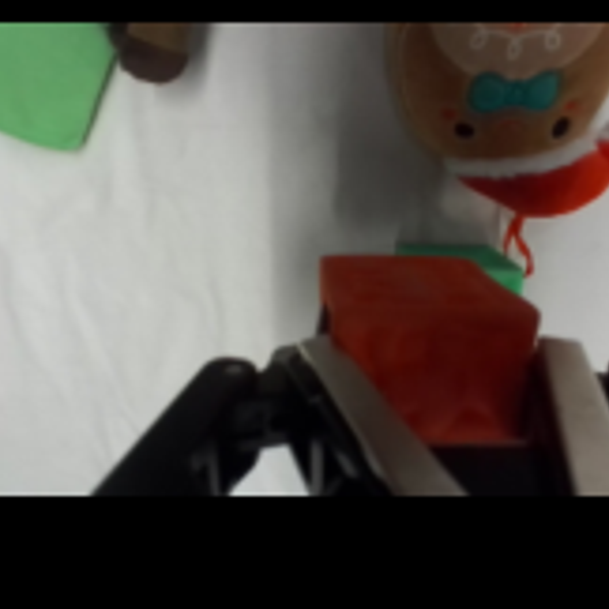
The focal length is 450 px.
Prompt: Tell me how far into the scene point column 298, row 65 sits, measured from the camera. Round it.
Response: 24 centimeters

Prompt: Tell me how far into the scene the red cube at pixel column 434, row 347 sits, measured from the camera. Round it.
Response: 11 centimeters

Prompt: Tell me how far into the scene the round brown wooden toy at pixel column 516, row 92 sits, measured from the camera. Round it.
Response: 17 centimeters

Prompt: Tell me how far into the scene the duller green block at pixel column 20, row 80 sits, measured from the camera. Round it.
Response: 22 centimeters

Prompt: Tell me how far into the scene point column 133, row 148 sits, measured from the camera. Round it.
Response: 26 centimeters

